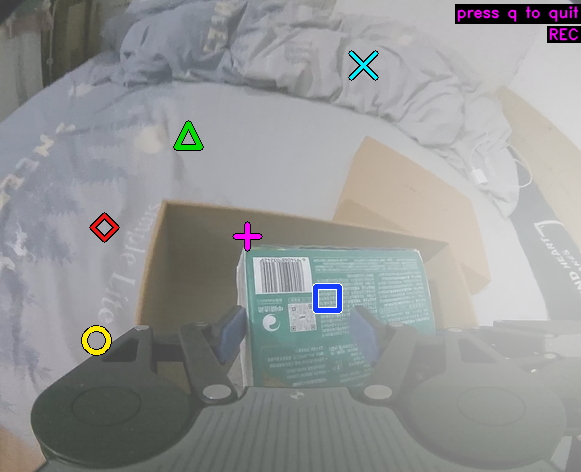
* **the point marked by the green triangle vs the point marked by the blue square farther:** The point marked by the green triangle.
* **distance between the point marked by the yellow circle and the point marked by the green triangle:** 34.6 centimetres.
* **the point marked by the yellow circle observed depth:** 18.6 centimetres.
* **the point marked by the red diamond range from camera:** 25.4 centimetres.
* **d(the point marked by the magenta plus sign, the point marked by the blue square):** 9.8 centimetres.
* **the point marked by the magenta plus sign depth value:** 21.7 centimetres.
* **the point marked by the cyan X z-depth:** 63.4 centimetres.
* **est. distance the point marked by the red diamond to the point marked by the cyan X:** 75.0 centimetres.
